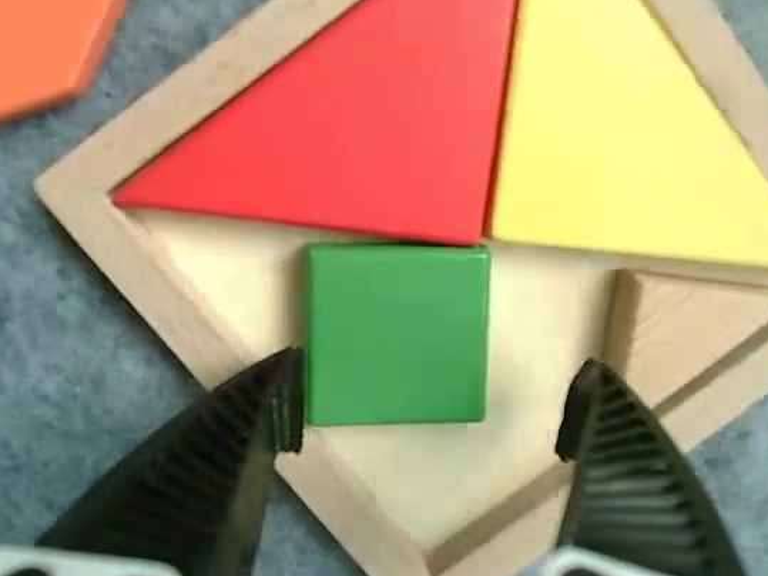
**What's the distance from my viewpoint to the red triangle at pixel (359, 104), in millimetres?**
124 mm.

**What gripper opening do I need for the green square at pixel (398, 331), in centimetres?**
3.7 cm.

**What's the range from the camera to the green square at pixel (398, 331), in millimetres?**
130 mm.

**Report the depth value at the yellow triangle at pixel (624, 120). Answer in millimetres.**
129 mm.

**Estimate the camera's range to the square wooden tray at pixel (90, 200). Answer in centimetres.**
12.3 cm.

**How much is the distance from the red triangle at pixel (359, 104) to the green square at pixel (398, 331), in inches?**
1.8 in.

